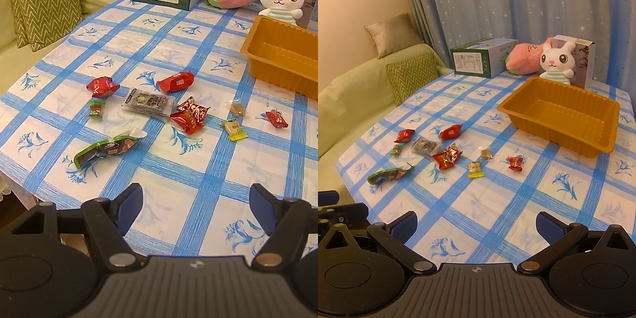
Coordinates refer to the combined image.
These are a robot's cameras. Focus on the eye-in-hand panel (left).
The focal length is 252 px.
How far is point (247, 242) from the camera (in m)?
0.287
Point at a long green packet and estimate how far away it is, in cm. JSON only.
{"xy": [105, 148], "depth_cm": 33.2}
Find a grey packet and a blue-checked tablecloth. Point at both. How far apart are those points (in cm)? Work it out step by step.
Grey packet: pixel (148, 101), depth: about 40.5 cm
Blue-checked tablecloth: pixel (203, 176), depth: about 34.6 cm
Offset in the image plane: about 14.2 cm
Depth offset = 40.5 - 34.6 = 5.9 cm
Distance = sqrt(offset in the image plane^2 + depth offset^2) = sqrt(14.2^2 + 5.9^2) = 15.4 cm
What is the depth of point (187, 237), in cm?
28.6
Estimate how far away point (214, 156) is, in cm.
37.2
